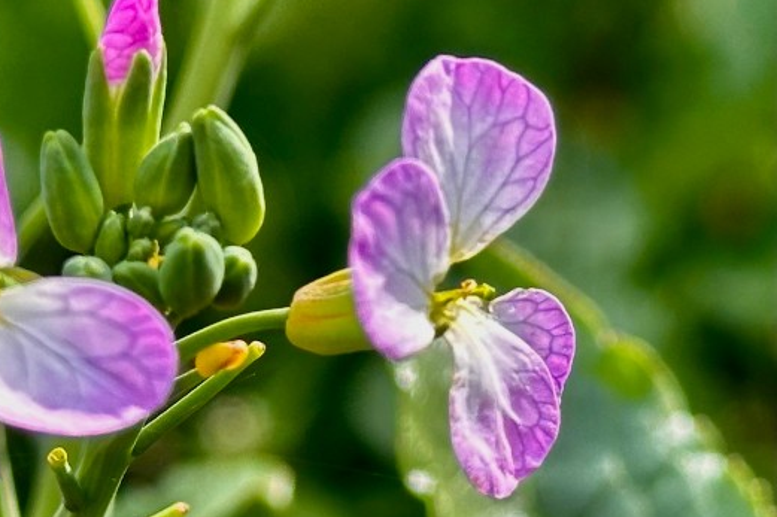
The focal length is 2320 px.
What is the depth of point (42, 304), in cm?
12.1
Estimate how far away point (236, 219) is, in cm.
13.0
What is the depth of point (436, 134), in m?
0.123
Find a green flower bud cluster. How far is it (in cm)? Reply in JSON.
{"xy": [154, 195], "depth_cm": 13.1}
